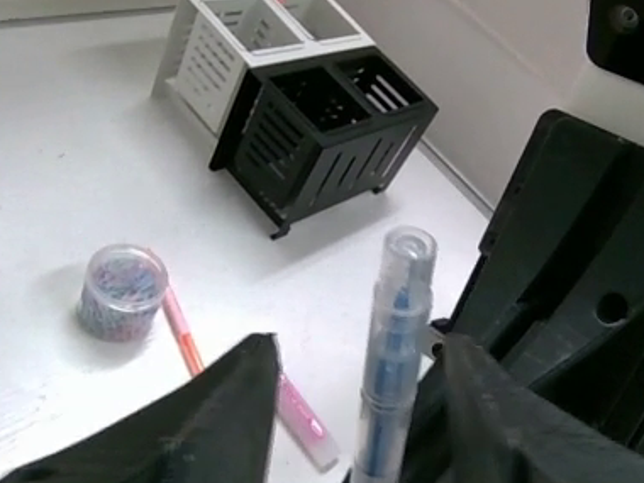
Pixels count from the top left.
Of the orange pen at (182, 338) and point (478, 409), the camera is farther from the orange pen at (182, 338).
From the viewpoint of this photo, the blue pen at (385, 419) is 11.8 centimeters away.
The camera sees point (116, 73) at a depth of 73.6 centimeters.
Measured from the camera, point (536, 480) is 6.6 centimeters away.
